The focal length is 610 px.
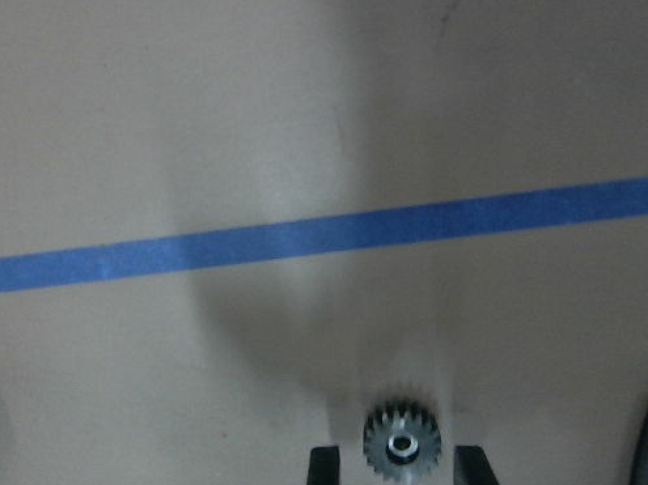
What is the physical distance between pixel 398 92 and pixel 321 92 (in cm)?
2.0

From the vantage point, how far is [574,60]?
0.156 meters

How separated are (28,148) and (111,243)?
0.033m

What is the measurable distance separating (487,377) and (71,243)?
12.6 centimetres

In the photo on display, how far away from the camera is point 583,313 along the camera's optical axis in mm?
171

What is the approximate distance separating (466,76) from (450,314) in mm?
66

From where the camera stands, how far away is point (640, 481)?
176 mm

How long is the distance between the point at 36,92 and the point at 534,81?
0.130 metres

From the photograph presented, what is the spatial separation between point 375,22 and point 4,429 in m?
0.163

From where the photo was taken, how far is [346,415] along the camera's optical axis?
0.611 feet

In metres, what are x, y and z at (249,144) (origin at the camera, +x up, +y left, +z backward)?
(0.027, 0.020, -0.168)

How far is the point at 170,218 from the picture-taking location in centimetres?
17.4

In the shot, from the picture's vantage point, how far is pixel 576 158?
16.1 cm

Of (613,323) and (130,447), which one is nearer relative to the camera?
(613,323)

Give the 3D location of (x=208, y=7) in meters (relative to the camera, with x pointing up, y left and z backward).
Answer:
(0.060, 0.029, -0.160)

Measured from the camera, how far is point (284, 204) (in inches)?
6.75

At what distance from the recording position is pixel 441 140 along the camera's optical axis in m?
0.163

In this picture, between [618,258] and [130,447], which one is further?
[130,447]

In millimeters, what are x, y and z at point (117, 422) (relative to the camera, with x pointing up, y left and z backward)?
(-56, 64, -190)

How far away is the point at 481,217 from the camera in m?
0.166
